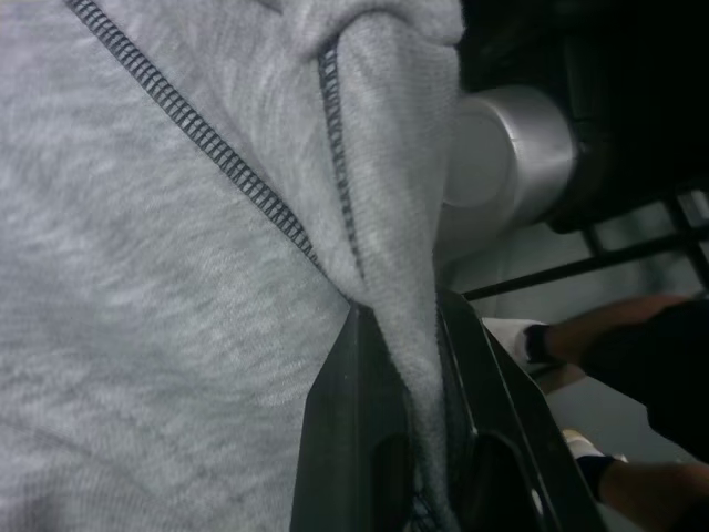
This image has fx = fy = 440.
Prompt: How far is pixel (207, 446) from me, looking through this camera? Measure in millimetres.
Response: 88 millimetres

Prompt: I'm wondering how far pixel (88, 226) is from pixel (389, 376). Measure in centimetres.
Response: 7.6 centimetres

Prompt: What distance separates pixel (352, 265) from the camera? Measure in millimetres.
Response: 73 millimetres

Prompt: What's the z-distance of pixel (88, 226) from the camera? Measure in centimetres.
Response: 9.7 centimetres

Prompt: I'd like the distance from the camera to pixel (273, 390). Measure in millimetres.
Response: 92 millimetres

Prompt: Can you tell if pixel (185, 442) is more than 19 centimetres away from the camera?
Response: No

